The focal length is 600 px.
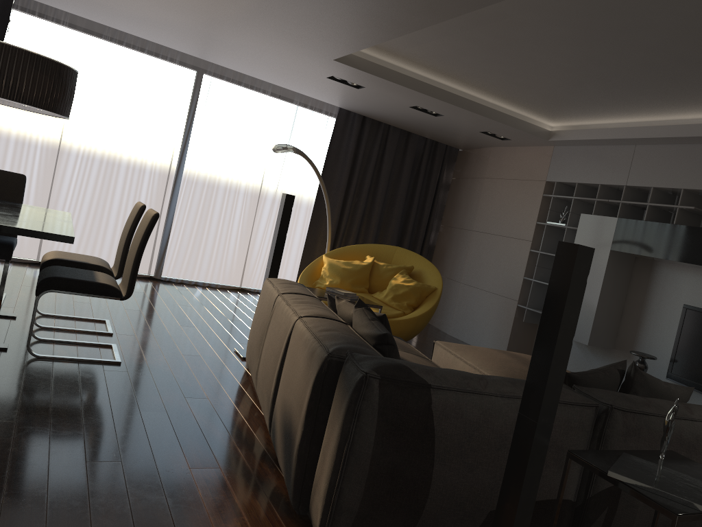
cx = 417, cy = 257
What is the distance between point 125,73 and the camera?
642 cm

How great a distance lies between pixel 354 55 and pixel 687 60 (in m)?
2.74

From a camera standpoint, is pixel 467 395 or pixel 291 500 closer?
pixel 467 395

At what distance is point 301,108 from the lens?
7.65 metres

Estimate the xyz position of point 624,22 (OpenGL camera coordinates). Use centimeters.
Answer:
(123, 140, -359)

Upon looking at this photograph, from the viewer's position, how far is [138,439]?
8.99 feet

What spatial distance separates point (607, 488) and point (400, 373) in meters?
1.05

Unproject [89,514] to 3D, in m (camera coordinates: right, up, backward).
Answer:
(-1.13, -0.88, -2.07)

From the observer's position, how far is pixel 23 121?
237 inches

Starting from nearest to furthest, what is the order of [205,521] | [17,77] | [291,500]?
[205,521] < [291,500] < [17,77]

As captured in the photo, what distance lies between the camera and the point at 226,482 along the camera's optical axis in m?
2.52

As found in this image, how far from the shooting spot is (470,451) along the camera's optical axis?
2.22 m

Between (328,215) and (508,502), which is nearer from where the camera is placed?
(508,502)

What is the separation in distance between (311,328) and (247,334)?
2742 millimetres

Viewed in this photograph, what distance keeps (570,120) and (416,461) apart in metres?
4.89

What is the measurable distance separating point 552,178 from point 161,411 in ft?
16.0

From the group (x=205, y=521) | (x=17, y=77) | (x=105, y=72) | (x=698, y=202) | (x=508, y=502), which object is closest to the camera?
(x=508, y=502)

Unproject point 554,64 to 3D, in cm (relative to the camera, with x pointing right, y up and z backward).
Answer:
(105, 148, -461)

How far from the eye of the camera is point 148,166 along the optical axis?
6.72m

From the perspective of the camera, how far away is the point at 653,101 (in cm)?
497

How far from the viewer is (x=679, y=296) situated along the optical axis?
5.59m

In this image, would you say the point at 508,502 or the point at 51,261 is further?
the point at 51,261

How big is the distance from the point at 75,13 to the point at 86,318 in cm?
304
